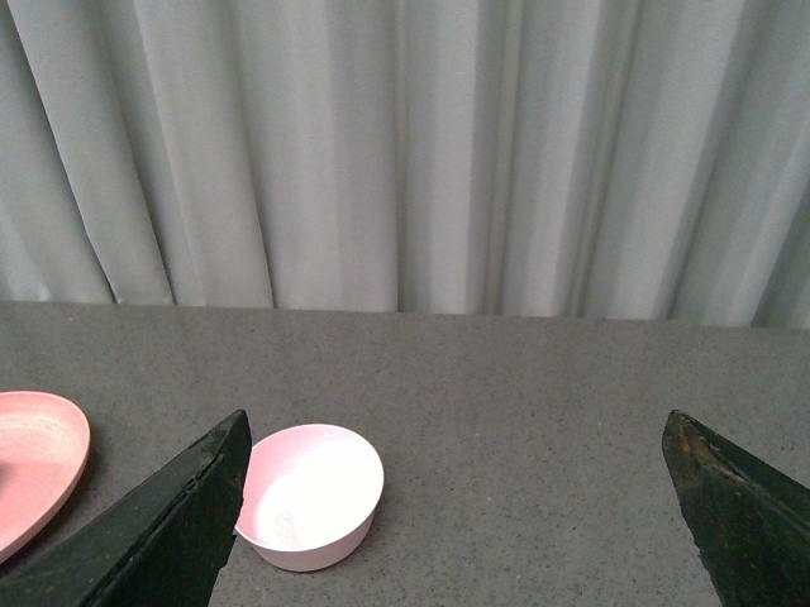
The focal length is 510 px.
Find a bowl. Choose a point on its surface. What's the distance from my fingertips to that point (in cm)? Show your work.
Where the fingertips would meet: at (445, 422), depth ~ 10.0 cm
Bowl: at (310, 495), depth ~ 44.1 cm
Ahead = object depth - fingertip depth = 44.1 - 10.0 = 34.1 cm
Right of the fingertips ~ -9.1 cm
Down from the fingertips ~ 14.1 cm
Distance = sqrt(ahead**2 + right**2 + down**2) = sqrt(34.1**2 + (-9.1)**2 + 14.1**2) = 38.0 cm
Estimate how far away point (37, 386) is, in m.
0.57
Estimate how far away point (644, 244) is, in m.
0.66
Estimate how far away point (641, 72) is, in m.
0.58
